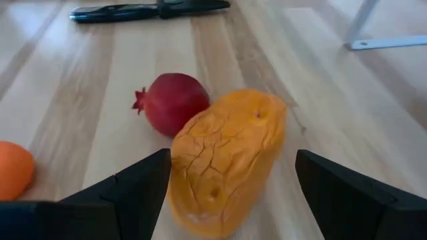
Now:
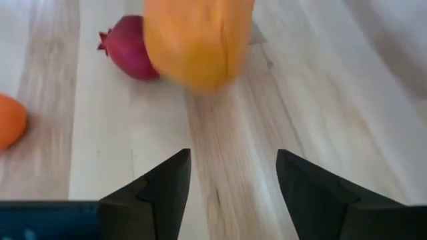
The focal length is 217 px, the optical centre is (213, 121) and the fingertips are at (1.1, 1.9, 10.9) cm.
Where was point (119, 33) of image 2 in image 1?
[157, 90]
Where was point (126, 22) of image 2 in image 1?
[165, 79]
